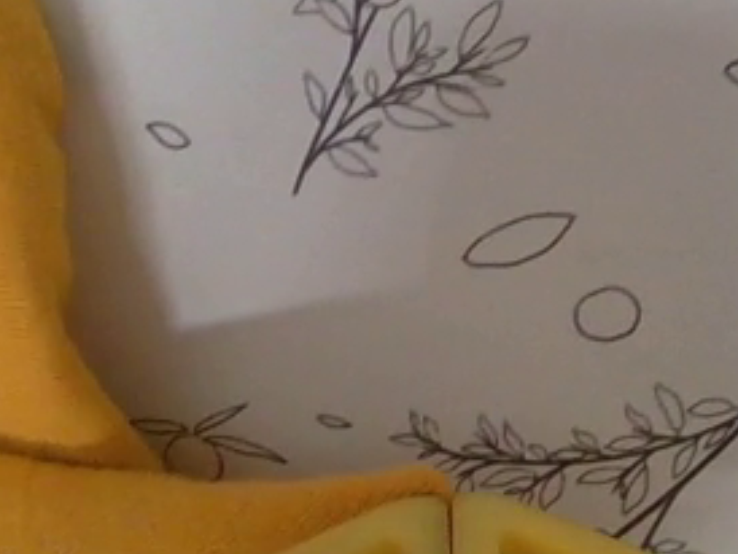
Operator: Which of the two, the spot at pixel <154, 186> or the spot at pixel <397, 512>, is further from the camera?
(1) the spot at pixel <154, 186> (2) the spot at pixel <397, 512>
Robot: 1
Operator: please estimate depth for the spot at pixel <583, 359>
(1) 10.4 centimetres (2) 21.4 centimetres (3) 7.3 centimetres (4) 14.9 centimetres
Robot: 1
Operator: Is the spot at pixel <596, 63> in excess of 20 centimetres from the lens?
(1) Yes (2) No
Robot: 2
